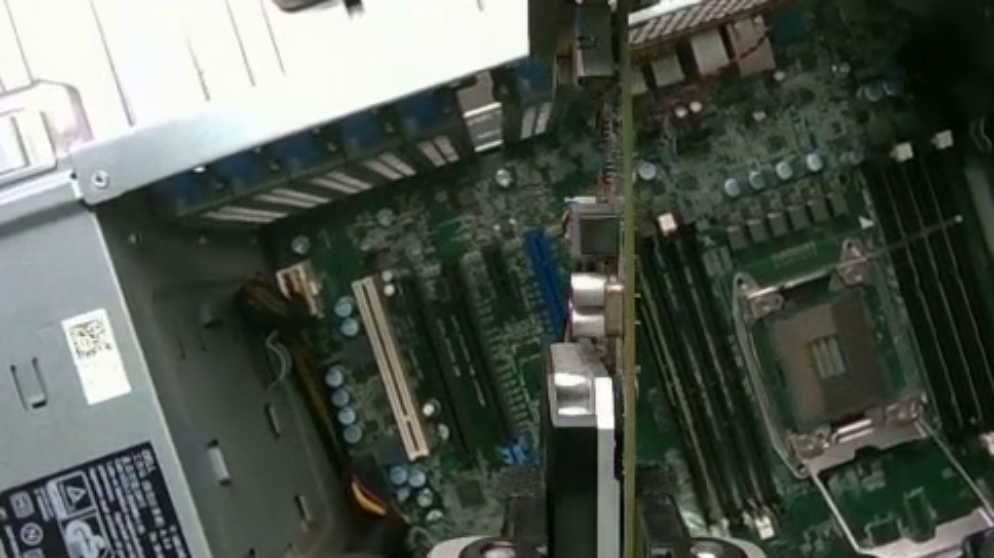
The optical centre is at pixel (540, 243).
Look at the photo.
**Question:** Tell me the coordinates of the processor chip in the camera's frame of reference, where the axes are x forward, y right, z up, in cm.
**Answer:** [38.7, 13.7, -5.0]

